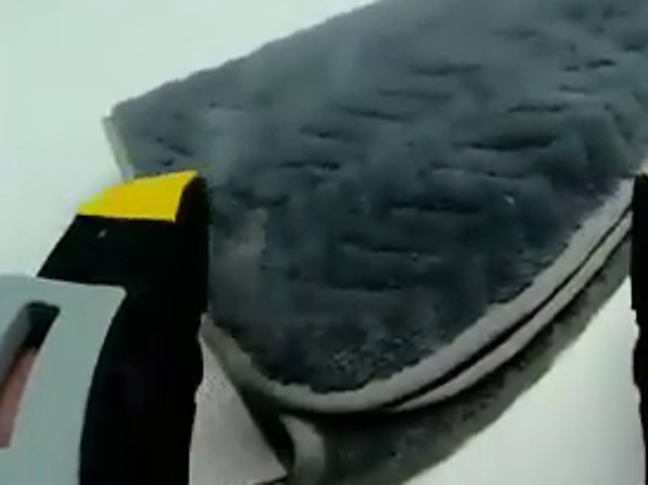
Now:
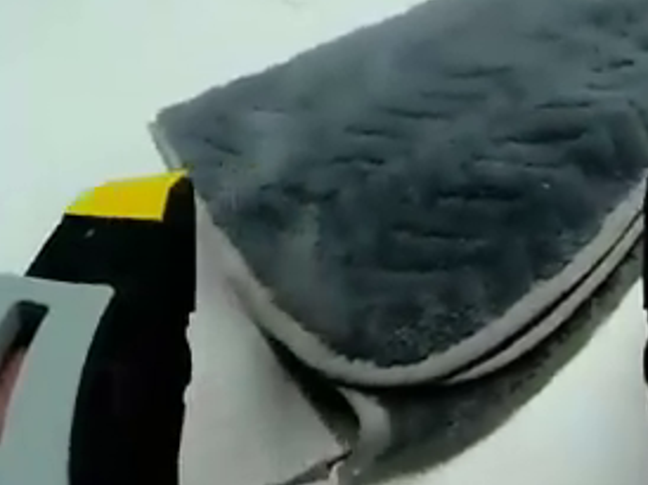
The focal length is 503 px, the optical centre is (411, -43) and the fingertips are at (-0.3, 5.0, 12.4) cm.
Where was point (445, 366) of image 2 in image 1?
[390, 393]
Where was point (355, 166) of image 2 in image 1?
[307, 171]
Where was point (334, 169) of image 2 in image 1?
[285, 173]
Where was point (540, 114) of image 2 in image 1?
[509, 118]
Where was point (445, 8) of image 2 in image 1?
out of view
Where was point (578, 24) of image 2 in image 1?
[554, 19]
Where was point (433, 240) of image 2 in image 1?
[383, 254]
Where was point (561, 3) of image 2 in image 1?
out of view
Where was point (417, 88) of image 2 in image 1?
[379, 86]
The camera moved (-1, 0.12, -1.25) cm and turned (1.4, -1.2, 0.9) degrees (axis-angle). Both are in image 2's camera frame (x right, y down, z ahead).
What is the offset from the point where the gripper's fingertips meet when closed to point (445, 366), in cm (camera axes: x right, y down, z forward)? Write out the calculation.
In image 1: (390, 393)
Lens distortion: too large to triangulate
Depth ≈ 9.1 cm
Right of the camera ≈ 0.8 cm
Down from the camera ≈ 9.9 cm
From the fingertips = (right, down, depth) − fingertips = (0.8, 9.9, 9.1) − (-0.3, 5.0, 12.4) = (1.1, 4.9, -3.3) cm
Would closing now pinch that exact spot? no
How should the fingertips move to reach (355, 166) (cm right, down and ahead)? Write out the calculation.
In image 1: (307, 171)
Lens distortion: too large to triangulate
Depth ≈ 16.4 cm
Right of the camera ≈ -1.9 cm
Down from the camera ≈ 7.3 cm
From the fingertips = (right, down, depth) − fingertips = (-1.9, 7.3, 16.4) − (-0.3, 5.0, 12.4) = (-1.6, 2.3, 4.0) cm
Would closing now pinch that exact spot? no
